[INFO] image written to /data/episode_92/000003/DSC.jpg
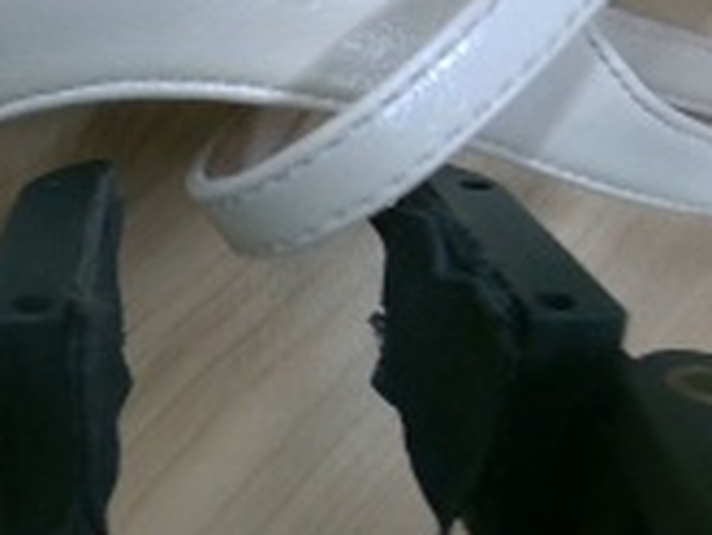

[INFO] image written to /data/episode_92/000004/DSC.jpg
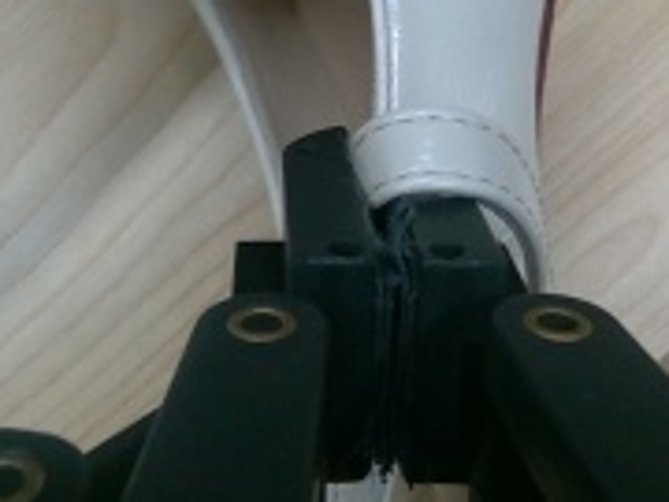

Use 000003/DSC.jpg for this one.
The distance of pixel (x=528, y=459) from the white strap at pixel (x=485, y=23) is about 3.9 centimeters.
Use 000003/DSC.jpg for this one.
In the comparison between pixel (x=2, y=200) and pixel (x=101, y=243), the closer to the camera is pixel (x=101, y=243).
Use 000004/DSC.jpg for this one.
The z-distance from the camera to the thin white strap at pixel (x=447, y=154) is 10.6 centimeters.
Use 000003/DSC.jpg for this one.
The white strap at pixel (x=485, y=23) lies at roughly 8.9 centimeters from the camera.
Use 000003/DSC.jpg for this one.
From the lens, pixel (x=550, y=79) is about 10.0 centimeters away.
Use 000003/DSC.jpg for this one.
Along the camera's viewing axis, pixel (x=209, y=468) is 15.1 centimeters out.
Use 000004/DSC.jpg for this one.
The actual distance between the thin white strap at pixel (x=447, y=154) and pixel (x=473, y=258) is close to 2.1 centimeters.
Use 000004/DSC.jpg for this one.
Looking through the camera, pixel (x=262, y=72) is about 17.6 centimeters away.
